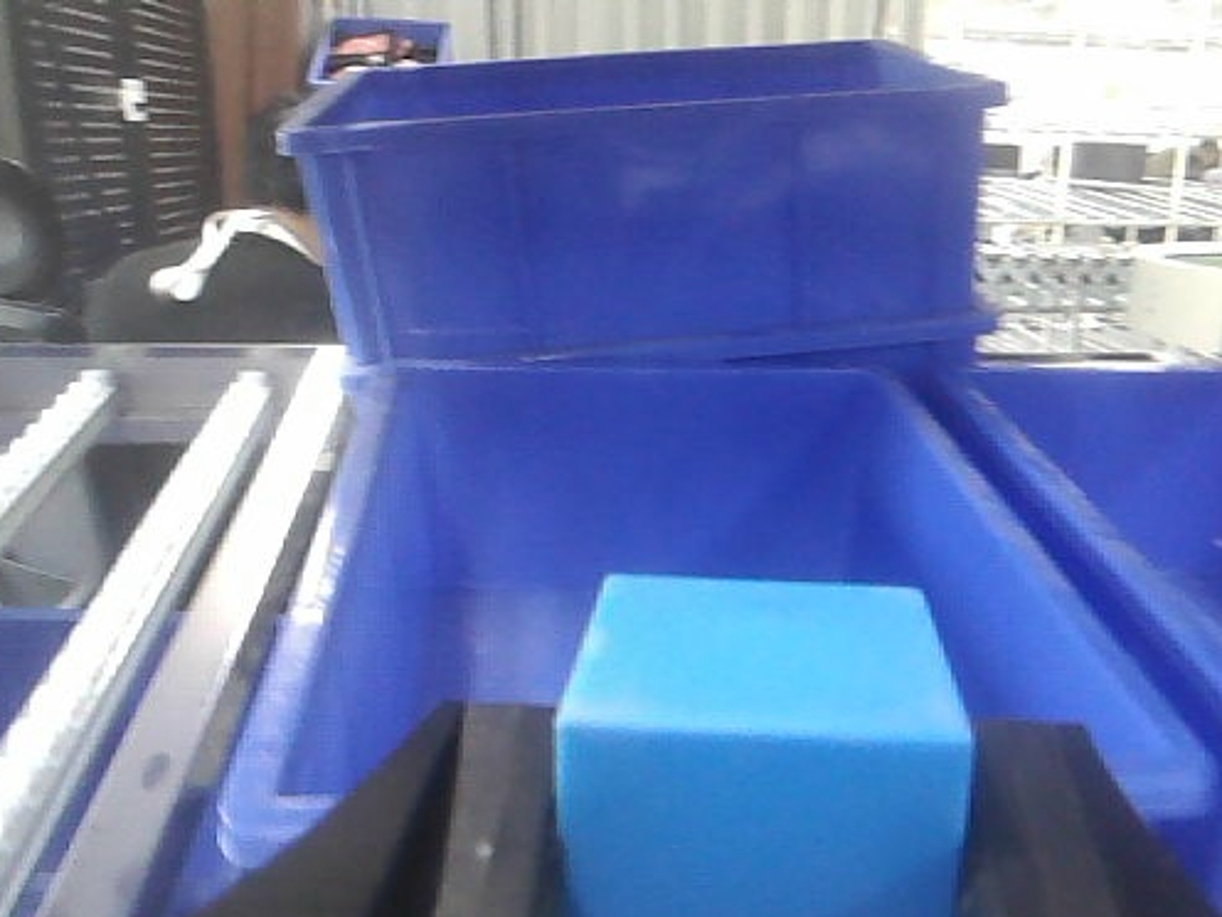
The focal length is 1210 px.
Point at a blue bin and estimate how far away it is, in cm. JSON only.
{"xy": [769, 198], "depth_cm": 80.4}
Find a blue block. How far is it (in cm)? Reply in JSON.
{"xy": [764, 738], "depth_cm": 10.2}
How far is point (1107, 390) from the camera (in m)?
0.882
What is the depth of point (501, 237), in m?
0.791
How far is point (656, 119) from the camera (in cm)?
76.8
